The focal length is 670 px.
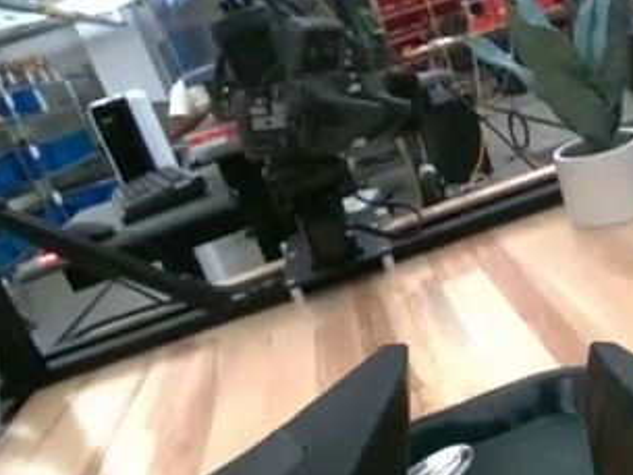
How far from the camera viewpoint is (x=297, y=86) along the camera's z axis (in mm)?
576

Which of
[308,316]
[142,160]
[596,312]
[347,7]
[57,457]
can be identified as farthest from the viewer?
[142,160]

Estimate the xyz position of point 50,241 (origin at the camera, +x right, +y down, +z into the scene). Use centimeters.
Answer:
(-26.9, 0.6, 75.7)

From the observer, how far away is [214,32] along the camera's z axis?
0.64 meters

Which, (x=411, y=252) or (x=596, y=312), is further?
(x=411, y=252)

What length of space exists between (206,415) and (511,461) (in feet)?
0.96

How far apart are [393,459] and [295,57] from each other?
56.3 centimetres

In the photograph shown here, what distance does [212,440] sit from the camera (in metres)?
0.54

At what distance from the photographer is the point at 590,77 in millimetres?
602

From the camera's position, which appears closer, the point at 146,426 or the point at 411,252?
the point at 146,426

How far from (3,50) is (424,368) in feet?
16.20

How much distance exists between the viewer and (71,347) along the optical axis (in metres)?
0.83

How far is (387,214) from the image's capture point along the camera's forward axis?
861mm

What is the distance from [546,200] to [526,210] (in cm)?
2.8

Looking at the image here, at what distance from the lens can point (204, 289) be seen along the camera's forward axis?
0.78 meters

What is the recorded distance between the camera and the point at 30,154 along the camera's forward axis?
16.042ft

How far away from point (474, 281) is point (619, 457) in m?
0.57

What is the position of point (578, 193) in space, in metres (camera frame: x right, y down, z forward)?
(0.264, -0.044, 0.651)

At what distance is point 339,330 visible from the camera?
0.65m

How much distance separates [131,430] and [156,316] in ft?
0.76

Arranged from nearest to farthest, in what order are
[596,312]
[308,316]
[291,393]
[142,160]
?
[596,312] → [291,393] → [308,316] → [142,160]

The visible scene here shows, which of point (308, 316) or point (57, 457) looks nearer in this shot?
point (57, 457)

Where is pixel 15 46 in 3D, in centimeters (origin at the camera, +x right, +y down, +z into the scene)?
(-191.0, -123.2, 481.2)
